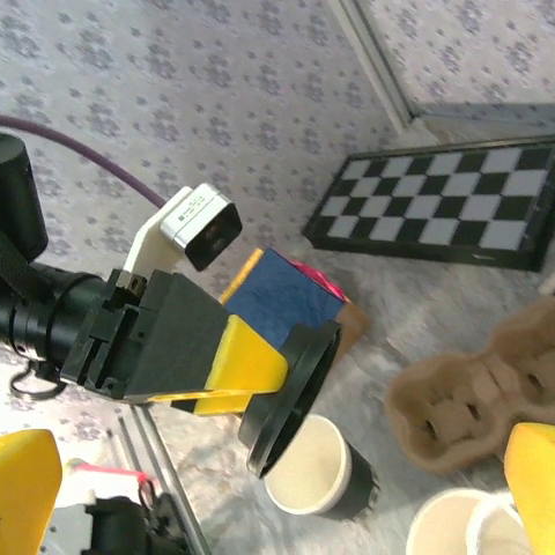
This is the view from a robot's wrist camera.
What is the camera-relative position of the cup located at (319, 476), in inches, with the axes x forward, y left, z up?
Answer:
(16.0, -1.4, -7.1)
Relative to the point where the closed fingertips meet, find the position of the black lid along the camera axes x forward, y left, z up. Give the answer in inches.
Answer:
(4.3, 0.1, -1.0)
